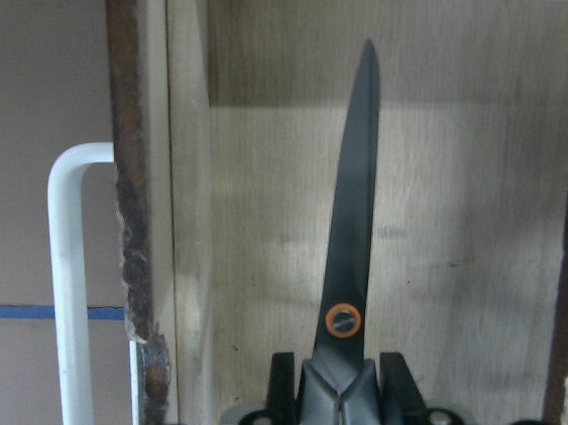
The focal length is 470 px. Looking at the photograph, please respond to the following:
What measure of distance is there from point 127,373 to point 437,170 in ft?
0.887

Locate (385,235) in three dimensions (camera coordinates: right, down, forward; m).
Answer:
(0.048, 0.011, 0.220)

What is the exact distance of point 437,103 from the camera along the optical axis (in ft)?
0.693

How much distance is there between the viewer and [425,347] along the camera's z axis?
0.755 feet

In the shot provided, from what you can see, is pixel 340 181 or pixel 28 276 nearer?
pixel 340 181

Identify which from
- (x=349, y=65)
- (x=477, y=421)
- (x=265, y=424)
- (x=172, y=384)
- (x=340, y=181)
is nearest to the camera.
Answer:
(x=265, y=424)

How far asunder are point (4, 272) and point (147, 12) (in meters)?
0.264

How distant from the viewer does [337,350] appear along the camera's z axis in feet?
0.462

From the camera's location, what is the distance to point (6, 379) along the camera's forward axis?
1.128 feet

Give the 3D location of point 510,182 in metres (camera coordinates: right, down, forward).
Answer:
(0.108, -0.014, 0.218)

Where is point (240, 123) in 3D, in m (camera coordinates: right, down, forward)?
(-0.019, -0.040, 0.209)

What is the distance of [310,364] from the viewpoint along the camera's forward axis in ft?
0.469

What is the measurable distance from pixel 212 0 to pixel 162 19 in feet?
0.172

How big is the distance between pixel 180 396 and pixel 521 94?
0.199 meters

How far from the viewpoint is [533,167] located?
0.218 meters

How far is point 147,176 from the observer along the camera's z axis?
0.484 ft

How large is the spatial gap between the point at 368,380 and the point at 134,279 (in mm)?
80

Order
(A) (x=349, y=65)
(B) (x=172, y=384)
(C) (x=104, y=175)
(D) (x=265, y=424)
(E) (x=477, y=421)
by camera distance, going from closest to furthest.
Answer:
(D) (x=265, y=424), (B) (x=172, y=384), (A) (x=349, y=65), (E) (x=477, y=421), (C) (x=104, y=175)

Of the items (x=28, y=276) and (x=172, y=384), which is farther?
(x=28, y=276)

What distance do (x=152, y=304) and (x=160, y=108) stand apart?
65 mm

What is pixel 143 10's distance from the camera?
14.0cm

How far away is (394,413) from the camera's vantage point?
129 millimetres

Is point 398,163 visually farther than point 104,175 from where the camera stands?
No
